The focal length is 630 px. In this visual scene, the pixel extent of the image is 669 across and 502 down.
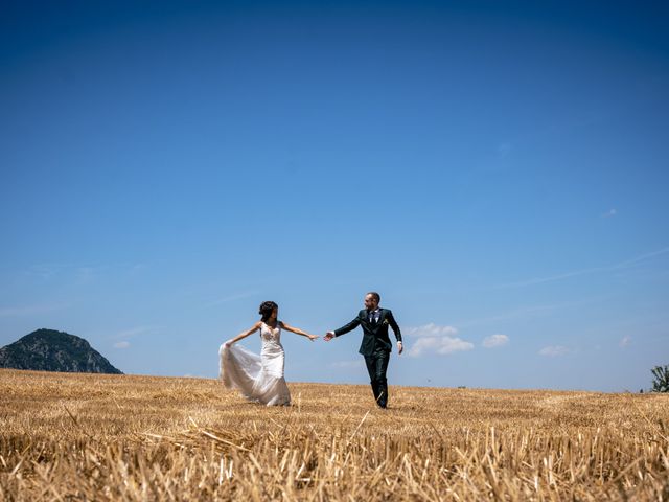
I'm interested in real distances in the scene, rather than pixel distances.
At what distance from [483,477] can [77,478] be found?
189 cm

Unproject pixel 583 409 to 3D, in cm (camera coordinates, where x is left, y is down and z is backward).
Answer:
(-525, 333, -1322)

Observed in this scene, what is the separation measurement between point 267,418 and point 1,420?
134 inches

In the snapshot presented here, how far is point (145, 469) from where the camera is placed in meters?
3.07

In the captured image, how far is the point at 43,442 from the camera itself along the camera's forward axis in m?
4.45

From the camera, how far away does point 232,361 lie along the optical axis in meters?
13.5

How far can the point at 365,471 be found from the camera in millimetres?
3246

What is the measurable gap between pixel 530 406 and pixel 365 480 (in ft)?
39.2

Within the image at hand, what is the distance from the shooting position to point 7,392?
48.0ft

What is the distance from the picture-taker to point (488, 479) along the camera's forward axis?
2.99 meters

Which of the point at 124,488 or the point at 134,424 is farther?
the point at 134,424

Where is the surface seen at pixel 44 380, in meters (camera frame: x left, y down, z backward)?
(8.27, 3.68, -17.89)

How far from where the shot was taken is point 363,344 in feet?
41.7

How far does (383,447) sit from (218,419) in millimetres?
5196

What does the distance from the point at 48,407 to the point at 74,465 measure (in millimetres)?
9117

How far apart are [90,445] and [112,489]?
174 centimetres

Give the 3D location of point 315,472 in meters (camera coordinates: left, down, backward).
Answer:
(0.10, 1.16, -3.30)

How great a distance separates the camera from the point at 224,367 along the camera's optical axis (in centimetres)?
1342

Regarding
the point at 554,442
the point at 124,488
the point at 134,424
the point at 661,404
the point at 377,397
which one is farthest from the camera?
the point at 661,404

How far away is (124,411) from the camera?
1016cm

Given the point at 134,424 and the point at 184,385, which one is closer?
the point at 134,424

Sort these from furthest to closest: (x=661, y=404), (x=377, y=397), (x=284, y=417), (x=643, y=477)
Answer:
(x=661, y=404) > (x=377, y=397) > (x=284, y=417) > (x=643, y=477)

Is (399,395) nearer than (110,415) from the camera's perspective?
No
